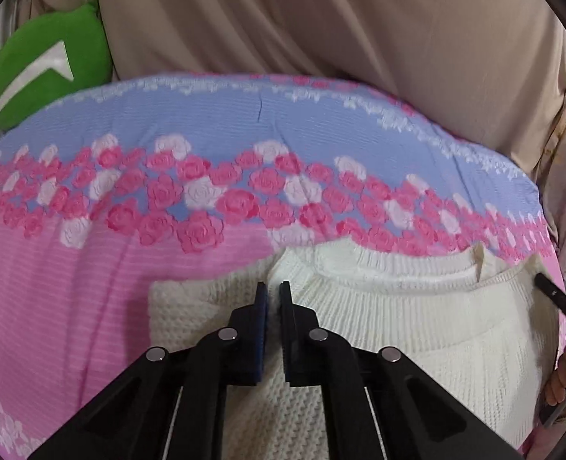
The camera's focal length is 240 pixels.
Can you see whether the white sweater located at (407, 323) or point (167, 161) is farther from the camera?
point (167, 161)
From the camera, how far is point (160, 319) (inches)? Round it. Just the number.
4
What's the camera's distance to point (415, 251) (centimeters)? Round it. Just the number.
20
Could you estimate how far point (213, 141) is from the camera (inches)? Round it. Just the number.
9
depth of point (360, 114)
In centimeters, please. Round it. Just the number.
31
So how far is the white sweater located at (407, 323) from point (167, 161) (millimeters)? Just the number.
242
